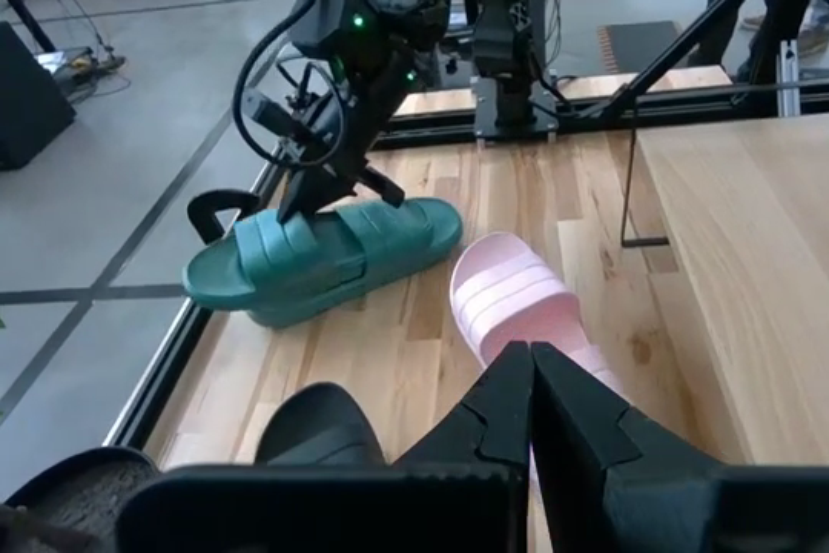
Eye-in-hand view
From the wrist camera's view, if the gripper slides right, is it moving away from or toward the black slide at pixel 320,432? Away from.
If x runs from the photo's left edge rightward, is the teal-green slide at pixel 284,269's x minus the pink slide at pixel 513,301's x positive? No.
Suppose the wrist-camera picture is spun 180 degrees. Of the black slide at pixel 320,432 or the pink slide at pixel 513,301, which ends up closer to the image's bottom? The pink slide.
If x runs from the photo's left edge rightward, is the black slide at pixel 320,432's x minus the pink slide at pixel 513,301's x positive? No.
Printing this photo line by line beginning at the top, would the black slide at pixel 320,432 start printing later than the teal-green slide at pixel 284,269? Yes.
